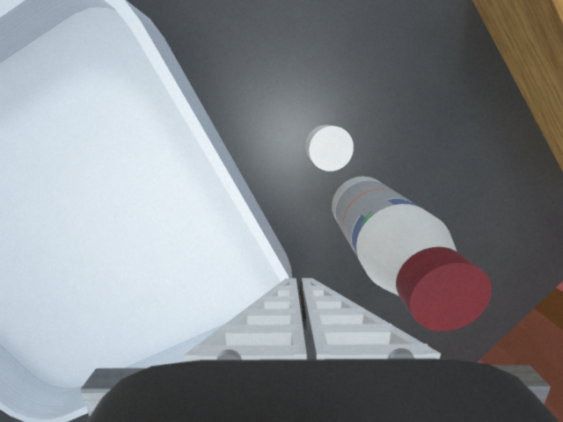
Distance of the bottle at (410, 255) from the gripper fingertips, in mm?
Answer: It's 47 millimetres.
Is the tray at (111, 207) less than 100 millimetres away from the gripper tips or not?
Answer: no
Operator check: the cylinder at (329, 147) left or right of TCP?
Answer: Right, that's it.
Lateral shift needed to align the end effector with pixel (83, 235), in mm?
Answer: Estimate: 161 millimetres to the left.
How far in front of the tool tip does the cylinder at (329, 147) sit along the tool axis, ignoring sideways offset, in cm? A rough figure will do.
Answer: 8 centimetres more.
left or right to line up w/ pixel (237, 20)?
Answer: Left, that's it.
